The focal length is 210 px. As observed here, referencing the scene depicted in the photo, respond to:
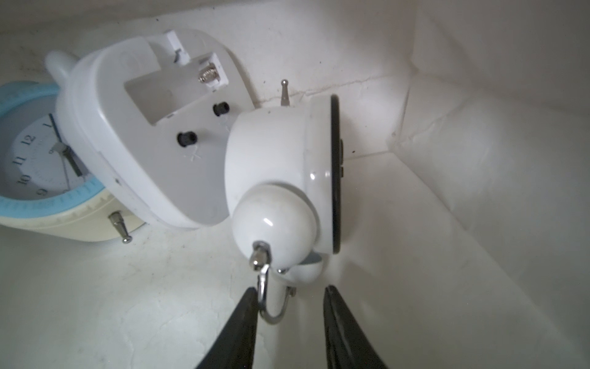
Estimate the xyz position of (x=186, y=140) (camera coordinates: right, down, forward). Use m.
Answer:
(-0.050, -0.019, 0.098)

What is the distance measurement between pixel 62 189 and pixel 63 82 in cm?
5.0

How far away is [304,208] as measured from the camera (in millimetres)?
77

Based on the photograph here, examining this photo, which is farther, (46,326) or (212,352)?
(46,326)

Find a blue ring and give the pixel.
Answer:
(32,166)

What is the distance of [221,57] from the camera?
0.121 m

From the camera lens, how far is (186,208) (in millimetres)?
96

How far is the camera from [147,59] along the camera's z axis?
0.092 metres

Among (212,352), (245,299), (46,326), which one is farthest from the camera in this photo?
(46,326)

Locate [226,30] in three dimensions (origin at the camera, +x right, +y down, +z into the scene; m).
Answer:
(-0.036, -0.078, 0.115)

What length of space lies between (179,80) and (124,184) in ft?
0.177

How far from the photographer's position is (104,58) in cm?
8.0

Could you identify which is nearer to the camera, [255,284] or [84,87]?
[84,87]

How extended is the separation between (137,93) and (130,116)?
1.4 cm

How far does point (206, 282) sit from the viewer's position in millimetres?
128

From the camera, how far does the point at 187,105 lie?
0.339ft

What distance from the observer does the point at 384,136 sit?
0.149 meters

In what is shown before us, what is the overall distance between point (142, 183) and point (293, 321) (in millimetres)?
105
